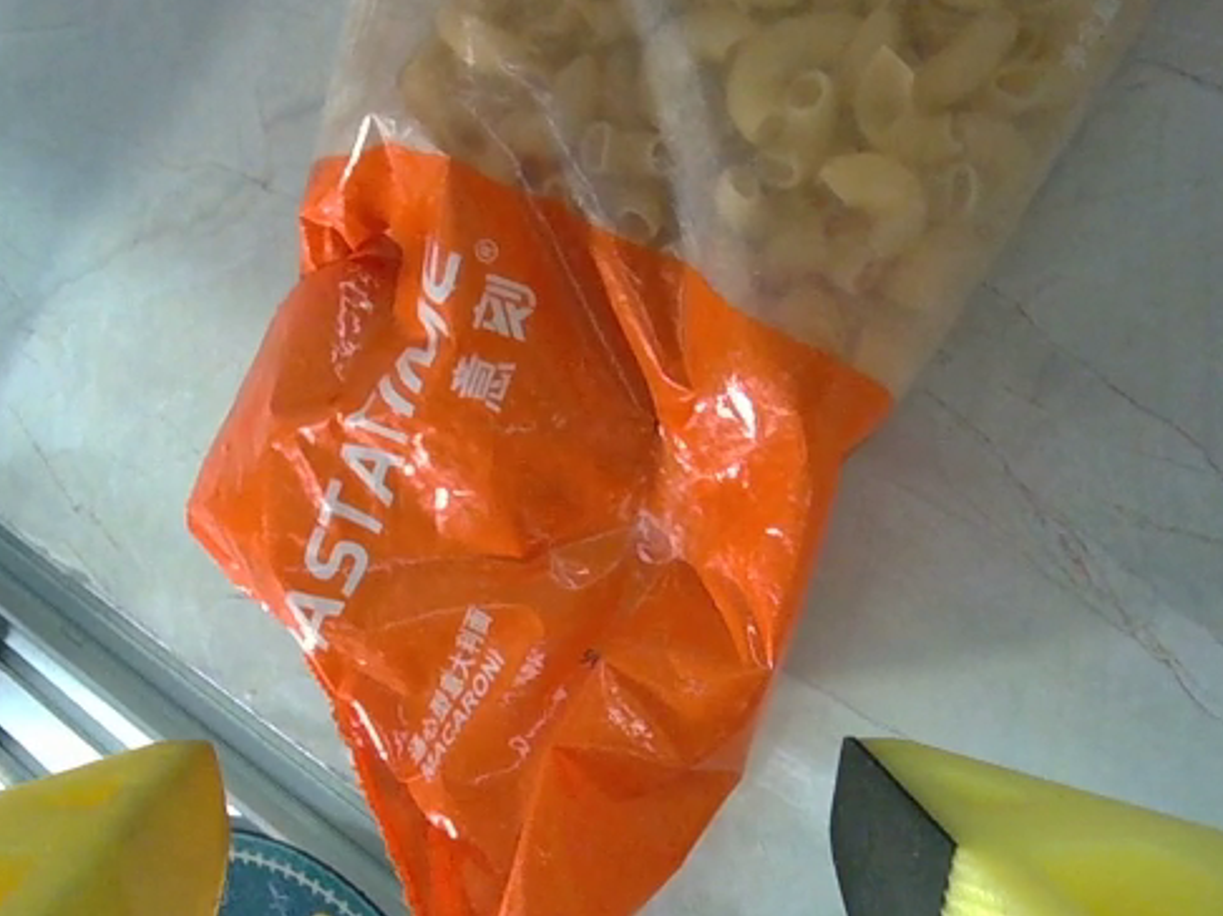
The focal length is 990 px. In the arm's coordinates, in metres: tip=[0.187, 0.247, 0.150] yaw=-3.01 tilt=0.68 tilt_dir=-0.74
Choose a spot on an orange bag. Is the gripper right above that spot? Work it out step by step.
Orange bag: at (552, 544)
Spot straight below the gripper: (777, 634)
Error right in the picture ≈ -0.053 m
Error up in the picture ≈ 0.013 m
Picture right, in the arm's axes = (cos(yaw), sin(yaw)) = (cos(-3.01), sin(-3.01)) = (-0.991, -0.131)
Picture up, in the arm's axes = (-sin(yaw), cos(yaw)) = (0.131, -0.991)
Move = error right · picture right + error up · picture up = -0.053 · (-0.991, -0.131) + 0.013 · (0.131, -0.991) = (0.054, -0.006) m
New position = tip + move = (0.187, 0.247) + (0.054, -0.006) = (0.241, 0.241) m
Length of the move = √(0.054² + (-0.006)²) = 0.054 m
Lined up (within 0.02 m)? 0.054 ≥ 0.02, so no
